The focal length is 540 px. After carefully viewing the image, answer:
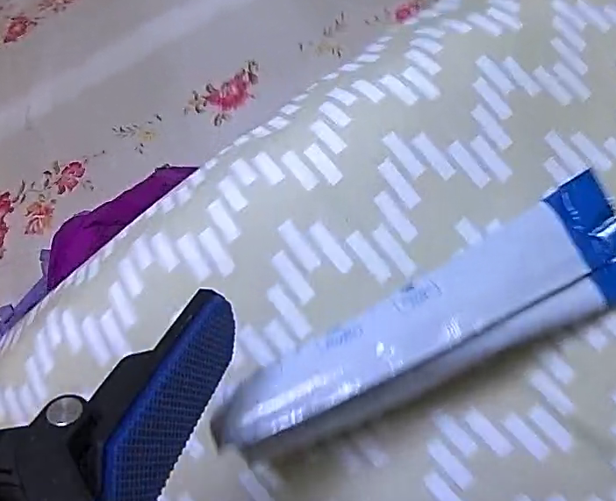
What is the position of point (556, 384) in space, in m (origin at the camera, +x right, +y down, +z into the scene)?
(0.066, 0.040, 0.136)

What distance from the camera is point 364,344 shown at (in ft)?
0.423

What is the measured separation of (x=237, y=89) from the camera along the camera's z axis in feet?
3.170

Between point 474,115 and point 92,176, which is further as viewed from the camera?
point 92,176

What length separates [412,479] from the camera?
0.453 feet

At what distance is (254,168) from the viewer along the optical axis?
172mm

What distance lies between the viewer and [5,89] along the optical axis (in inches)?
48.61

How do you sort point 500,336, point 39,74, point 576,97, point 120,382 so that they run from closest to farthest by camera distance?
1. point 120,382
2. point 500,336
3. point 576,97
4. point 39,74

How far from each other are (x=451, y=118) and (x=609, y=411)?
0.102 meters

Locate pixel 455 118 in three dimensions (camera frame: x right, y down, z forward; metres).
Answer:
(0.046, -0.041, 0.162)

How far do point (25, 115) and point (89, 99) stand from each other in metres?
0.207

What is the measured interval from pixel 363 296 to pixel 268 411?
0.144 feet

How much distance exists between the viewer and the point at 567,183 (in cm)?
14.9

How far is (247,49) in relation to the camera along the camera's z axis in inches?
39.83

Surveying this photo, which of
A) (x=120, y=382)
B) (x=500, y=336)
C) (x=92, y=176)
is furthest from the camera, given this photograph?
(x=92, y=176)

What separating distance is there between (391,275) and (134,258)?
0.082 m

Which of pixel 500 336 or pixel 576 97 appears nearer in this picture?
pixel 500 336

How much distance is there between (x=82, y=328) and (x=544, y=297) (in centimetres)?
13.9

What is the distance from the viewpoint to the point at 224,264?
0.161 m

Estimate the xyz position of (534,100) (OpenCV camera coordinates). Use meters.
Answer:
(0.073, -0.048, 0.160)

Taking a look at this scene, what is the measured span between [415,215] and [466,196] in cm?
1.7

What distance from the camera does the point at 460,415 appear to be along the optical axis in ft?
0.460

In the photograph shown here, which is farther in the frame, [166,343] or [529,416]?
[529,416]
